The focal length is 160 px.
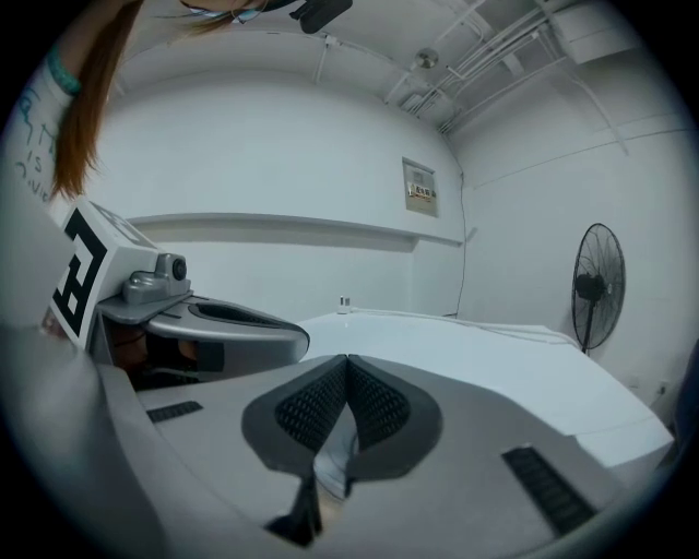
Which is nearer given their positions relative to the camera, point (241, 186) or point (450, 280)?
point (241, 186)

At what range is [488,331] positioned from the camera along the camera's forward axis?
0.214 meters

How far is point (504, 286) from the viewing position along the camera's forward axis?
3.978 feet

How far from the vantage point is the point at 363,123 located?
117.6cm

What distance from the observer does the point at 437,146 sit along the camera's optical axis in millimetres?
1530

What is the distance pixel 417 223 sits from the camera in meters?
1.366

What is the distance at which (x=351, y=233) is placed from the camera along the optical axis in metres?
1.282

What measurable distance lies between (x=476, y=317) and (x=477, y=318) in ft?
0.053

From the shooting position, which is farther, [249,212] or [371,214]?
[371,214]

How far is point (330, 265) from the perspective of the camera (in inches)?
47.95

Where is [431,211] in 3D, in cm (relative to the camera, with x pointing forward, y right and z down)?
(146.5, 80.2, -62.6)

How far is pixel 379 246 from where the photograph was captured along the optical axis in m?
1.378

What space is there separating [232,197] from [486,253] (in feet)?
7.212

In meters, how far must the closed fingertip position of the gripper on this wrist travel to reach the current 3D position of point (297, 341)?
0.030

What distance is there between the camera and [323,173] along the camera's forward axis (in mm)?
1056

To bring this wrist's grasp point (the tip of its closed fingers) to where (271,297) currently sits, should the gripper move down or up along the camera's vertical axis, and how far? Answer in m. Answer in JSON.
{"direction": "down", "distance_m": 0.102}

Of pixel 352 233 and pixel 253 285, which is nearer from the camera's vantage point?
pixel 253 285

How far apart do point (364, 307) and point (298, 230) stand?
30.70 inches

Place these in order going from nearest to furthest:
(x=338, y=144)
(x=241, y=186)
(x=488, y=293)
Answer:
(x=241, y=186), (x=338, y=144), (x=488, y=293)

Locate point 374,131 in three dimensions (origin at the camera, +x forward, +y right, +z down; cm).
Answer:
(121.5, 21.6, -130.8)

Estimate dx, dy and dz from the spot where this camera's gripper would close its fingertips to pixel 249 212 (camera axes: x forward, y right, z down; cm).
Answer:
(77.4, -60.8, -43.5)

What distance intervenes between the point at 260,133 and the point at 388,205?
1.118 meters

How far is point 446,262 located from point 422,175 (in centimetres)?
92.5

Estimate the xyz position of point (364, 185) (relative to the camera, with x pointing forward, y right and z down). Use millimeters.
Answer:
(1174, 107, -692)

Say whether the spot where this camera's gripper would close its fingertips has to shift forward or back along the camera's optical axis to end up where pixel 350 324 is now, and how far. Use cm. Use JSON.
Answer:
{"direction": "forward", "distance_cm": 18.7}

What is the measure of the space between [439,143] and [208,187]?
7.826 ft

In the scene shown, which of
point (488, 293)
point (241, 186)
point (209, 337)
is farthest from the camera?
point (488, 293)
